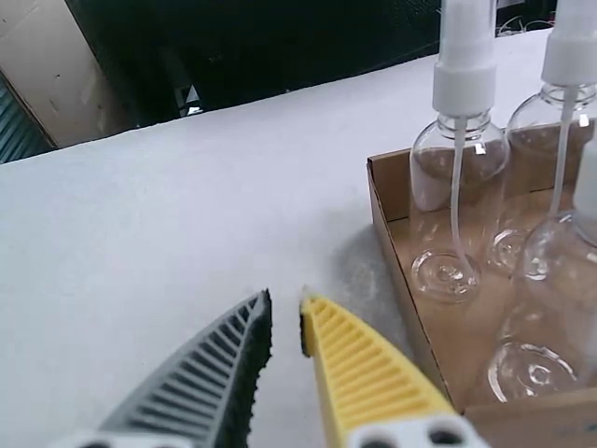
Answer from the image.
- From where this photo was taken, how far away is the surface at [416, 184]?
- 245mm
- Can you estimate how far the surface at [416, 184] is from the surface at [555, 80]?
- 99mm
- Report the depth value at the surface at [525, 413].
- 175mm
- What distance separates the surface at [341, 324] from the surface at [163, 298]?
- 255mm
- Estimate how far from the lens the surface at [555, 80] is.
- 243mm
- Estimate depth: the surface at [144, 268].
- 370mm
- Of the surface at [391, 243] and the surface at [163, 298], which is a longer way from the camera?
- the surface at [163, 298]
